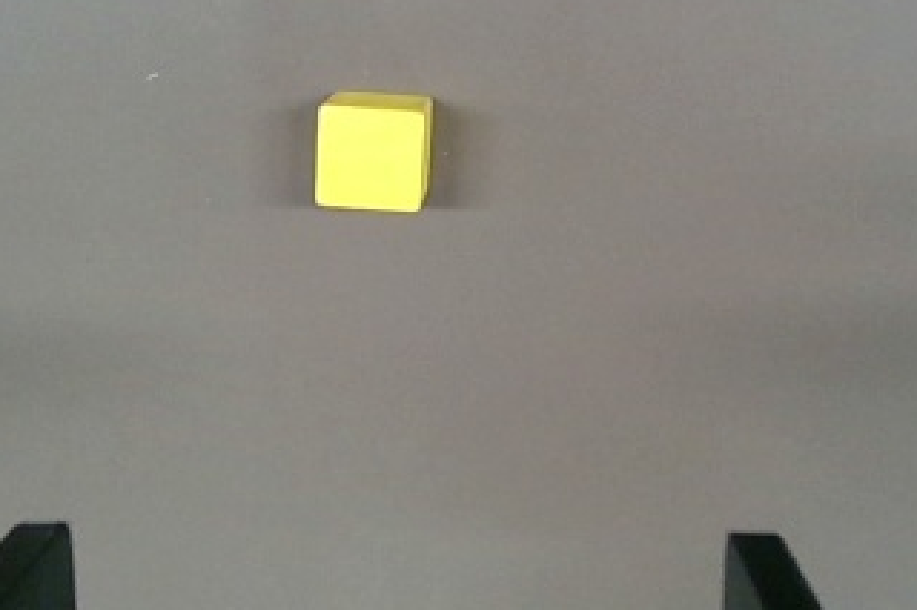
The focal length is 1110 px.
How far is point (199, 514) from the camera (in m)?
0.61
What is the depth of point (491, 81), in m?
0.56
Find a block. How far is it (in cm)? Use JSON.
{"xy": [368, 158], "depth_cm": 51.6}
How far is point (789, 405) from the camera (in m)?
0.59
